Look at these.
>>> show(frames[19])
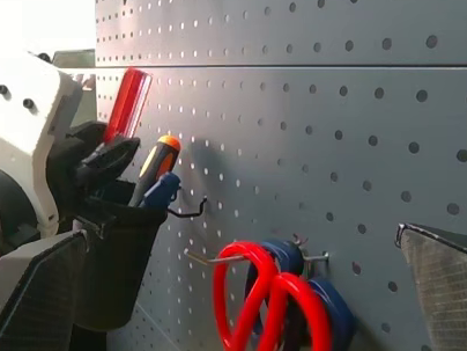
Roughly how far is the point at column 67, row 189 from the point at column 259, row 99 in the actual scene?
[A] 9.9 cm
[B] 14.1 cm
B
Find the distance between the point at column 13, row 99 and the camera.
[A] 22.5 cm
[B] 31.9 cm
A
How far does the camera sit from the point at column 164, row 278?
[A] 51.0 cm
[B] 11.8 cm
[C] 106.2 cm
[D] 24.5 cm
A
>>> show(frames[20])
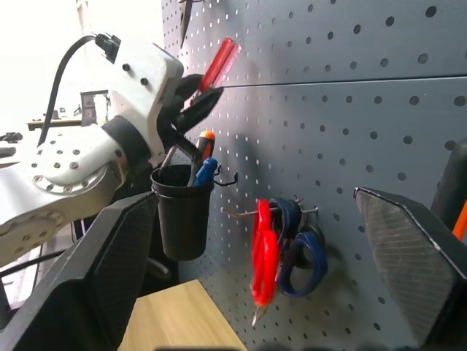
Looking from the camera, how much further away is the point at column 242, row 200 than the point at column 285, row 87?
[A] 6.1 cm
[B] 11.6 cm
B
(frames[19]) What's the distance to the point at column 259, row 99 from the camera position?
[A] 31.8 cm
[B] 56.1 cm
A
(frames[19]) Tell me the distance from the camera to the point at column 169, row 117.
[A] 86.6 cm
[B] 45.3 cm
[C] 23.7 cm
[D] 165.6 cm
B
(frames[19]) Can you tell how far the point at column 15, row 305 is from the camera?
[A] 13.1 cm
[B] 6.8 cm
B
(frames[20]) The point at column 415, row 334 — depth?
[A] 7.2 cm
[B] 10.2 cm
A
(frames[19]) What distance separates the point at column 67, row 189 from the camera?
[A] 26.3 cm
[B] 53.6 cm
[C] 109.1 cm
A
